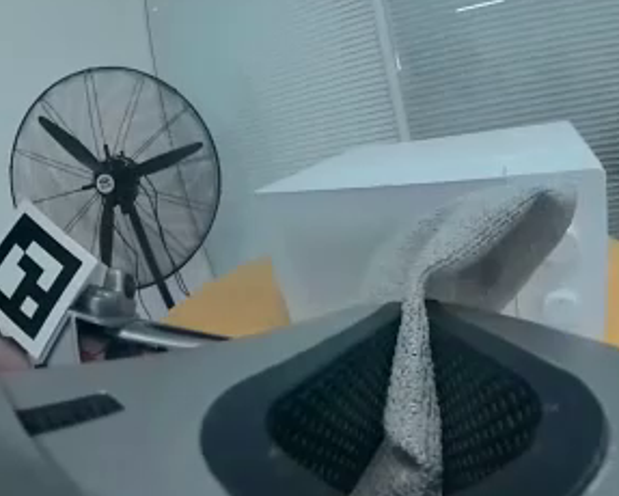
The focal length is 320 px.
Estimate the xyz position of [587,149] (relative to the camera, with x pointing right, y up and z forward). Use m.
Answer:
(0.291, 0.087, 0.251)

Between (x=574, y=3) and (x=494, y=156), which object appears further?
(x=574, y=3)

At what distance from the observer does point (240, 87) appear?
1.157 m

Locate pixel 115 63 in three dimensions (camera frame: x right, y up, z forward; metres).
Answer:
(-0.918, 0.732, 1.283)

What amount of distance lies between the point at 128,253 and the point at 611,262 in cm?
143.5

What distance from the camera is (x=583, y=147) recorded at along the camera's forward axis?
0.263 m

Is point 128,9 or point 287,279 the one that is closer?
point 287,279

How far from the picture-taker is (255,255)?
1492mm

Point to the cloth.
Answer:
[464, 238]

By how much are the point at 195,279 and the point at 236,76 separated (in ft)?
3.077

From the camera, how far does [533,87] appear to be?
0.669 meters

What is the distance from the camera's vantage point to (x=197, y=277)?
1632 millimetres

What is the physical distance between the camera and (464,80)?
76.3 cm

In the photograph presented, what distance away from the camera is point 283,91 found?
3.523 feet

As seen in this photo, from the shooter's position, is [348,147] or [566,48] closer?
[566,48]

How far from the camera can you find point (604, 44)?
50.6cm

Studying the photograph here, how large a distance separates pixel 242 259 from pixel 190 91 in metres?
0.755

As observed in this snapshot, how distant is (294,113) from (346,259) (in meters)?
0.820
